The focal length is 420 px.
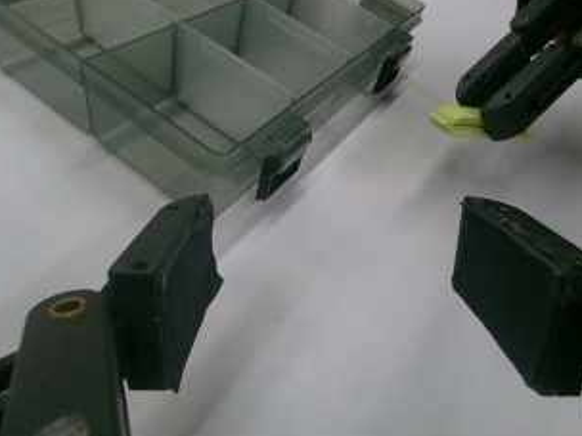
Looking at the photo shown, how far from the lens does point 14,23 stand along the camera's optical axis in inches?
6.01

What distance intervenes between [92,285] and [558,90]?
200mm

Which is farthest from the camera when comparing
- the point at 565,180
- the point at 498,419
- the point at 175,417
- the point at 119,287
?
the point at 565,180

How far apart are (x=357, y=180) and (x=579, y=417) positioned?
0.445ft

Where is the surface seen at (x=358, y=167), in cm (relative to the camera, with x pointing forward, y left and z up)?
(21.4, -3.5, 2.6)

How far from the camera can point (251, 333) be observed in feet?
0.49

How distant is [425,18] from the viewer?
338mm

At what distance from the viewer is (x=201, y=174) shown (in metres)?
0.15

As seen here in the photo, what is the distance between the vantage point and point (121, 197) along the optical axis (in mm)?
166

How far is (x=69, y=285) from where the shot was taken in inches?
5.55

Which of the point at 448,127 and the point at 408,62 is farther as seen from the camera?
the point at 408,62

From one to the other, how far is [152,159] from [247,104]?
4.9 centimetres

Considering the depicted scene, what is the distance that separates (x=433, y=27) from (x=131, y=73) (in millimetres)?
260

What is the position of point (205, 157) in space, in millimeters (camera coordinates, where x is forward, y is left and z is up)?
(137, 28, 20)

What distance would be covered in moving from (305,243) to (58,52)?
0.384 ft

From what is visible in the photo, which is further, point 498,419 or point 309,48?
point 309,48

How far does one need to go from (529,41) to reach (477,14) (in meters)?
0.20

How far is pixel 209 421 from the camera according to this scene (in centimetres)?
12.8

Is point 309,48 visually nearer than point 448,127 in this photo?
No

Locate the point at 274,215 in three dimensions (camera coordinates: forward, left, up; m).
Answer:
(0.182, 0.007, 0.001)

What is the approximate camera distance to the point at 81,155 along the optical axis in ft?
0.57

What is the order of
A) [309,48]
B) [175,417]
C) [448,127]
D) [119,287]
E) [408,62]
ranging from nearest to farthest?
[119,287], [175,417], [448,127], [309,48], [408,62]

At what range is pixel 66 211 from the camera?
15.7 centimetres
